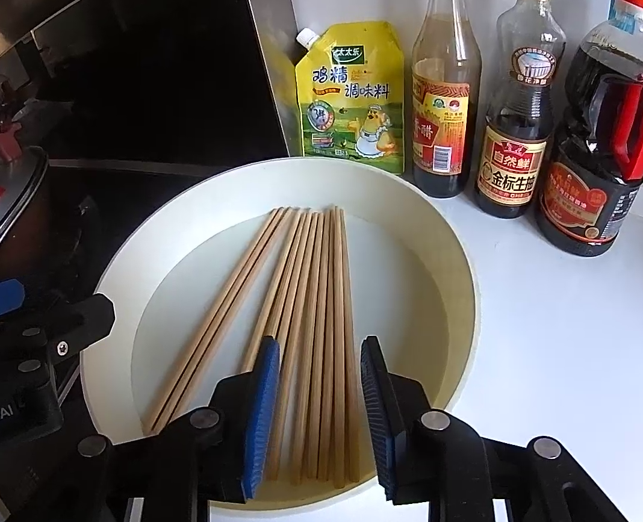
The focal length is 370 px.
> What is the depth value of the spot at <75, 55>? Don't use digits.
thirty-nine centimetres
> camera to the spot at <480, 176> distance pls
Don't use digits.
thirty-four centimetres
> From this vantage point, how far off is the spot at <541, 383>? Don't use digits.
twenty-four centimetres
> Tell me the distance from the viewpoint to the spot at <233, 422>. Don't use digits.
eight centimetres
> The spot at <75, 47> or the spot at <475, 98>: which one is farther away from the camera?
the spot at <75, 47>
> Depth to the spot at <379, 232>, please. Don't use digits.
thirty-three centimetres
